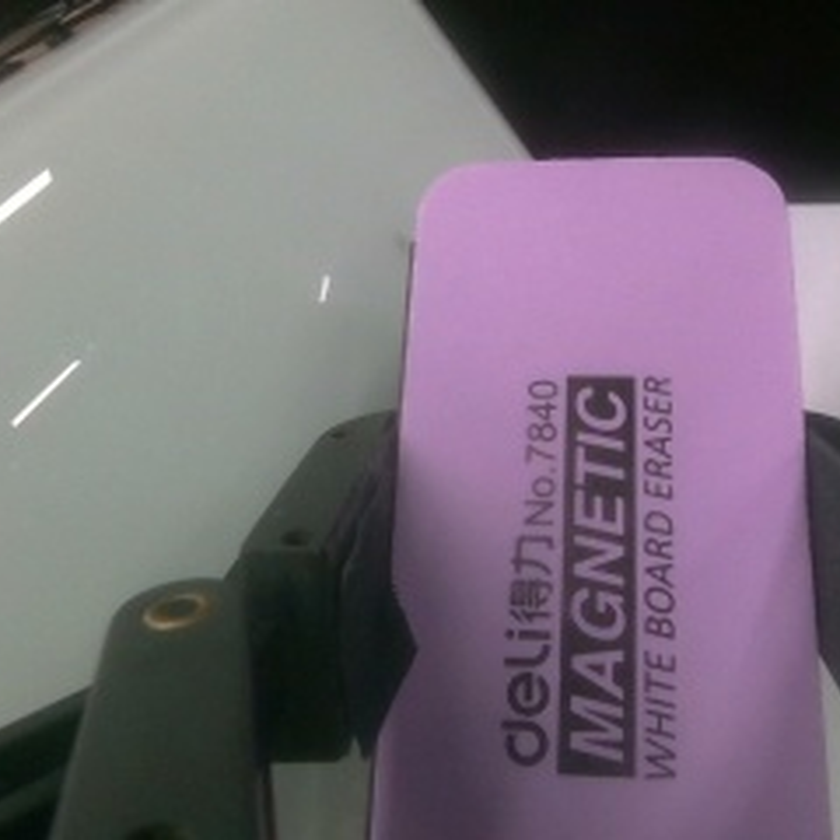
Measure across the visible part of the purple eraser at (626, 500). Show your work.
Real size ≈ 4.4 cm
Opposite edges: (400, 500), (803, 500)
Size in the image = 803 - 400 = 403 px
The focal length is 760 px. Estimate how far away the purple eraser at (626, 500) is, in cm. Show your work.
Distance from the camera = focal length * real size / size in the image = 760 * 4.4 / 403 = 8.3 cm
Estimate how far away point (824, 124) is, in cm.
58.3
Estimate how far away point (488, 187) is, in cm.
9.2
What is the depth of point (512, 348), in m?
0.09
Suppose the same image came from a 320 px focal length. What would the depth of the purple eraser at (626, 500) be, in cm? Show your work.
Distance from the camera = focal length * real size / size in the image = 320 * 4.4 / 403 = 3.5 cm
